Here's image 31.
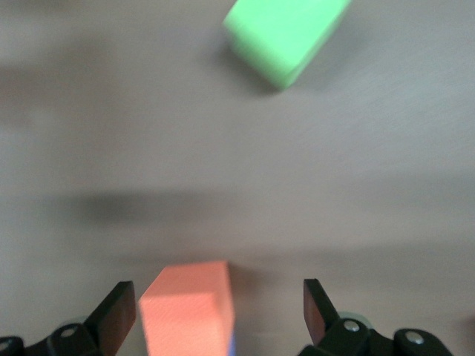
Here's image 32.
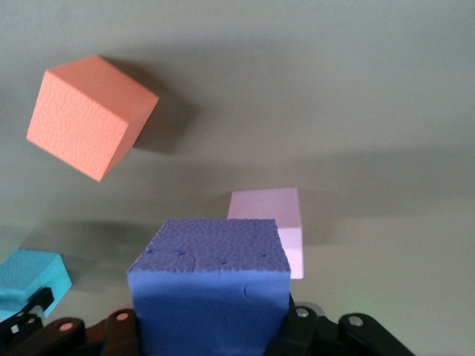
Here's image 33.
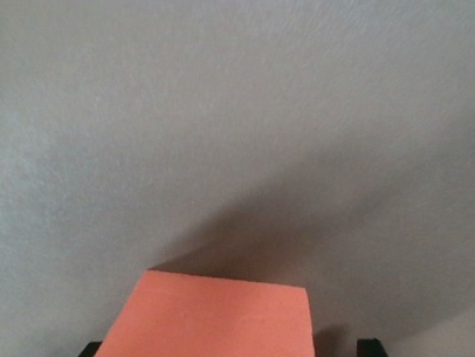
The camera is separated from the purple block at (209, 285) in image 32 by 4.4 inches.
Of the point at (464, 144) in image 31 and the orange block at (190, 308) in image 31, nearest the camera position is the orange block at (190, 308) in image 31.
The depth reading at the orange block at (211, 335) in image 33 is 5.1 inches.
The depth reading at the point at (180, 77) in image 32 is 9.1 inches.
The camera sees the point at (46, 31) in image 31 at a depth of 10.6 inches.
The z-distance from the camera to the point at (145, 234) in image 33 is 6.4 inches.
